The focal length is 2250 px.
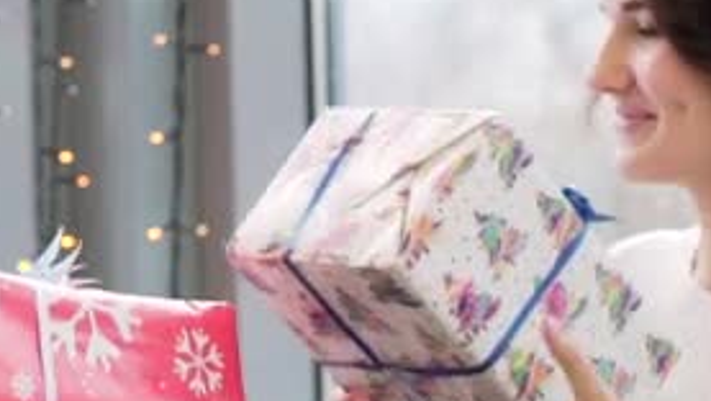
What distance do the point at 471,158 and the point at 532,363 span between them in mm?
165

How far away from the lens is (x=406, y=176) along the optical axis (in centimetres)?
164

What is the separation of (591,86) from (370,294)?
1.55 feet

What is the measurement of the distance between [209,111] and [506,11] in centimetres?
54

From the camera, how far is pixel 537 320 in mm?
1672

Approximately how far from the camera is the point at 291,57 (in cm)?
370

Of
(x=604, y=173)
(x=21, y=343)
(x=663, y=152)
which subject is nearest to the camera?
(x=21, y=343)

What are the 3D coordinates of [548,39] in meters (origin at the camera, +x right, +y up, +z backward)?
(0.29, 0.25, -3.46)

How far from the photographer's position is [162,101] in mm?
3725

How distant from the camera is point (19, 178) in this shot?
148 inches

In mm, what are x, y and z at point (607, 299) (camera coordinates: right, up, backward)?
(190, -75, -1716)

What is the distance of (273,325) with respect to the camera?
12.0 ft

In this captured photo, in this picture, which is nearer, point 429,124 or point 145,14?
point 429,124

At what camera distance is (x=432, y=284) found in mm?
1580

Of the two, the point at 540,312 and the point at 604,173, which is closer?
the point at 540,312

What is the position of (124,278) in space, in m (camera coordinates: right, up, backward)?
(-0.38, -0.13, -3.69)

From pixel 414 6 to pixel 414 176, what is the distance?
2012mm

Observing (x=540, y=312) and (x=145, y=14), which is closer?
(x=540, y=312)

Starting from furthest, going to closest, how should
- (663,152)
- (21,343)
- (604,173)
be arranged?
(604,173) → (663,152) → (21,343)

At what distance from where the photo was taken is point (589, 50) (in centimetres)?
341

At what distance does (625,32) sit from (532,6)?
4.85 ft

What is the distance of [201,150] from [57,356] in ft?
6.94

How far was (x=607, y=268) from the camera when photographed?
1.72m
